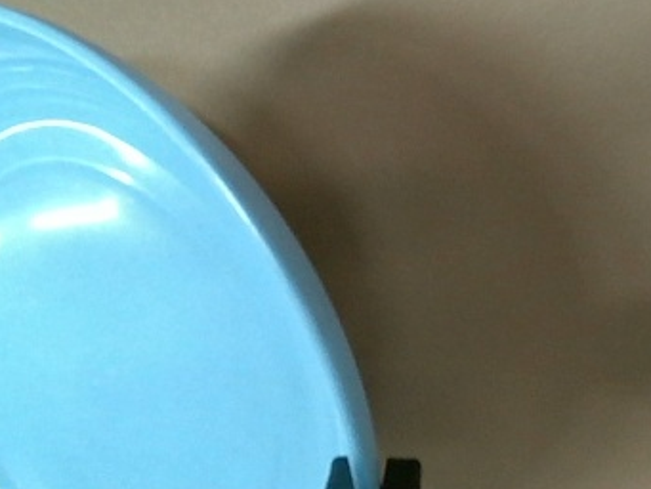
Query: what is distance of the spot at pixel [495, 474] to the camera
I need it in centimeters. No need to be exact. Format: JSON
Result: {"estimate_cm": 30}
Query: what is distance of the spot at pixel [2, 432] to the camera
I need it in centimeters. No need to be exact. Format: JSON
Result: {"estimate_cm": 23}
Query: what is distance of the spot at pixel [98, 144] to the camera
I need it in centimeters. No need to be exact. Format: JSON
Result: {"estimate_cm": 19}
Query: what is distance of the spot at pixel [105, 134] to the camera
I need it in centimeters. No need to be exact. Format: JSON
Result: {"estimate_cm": 19}
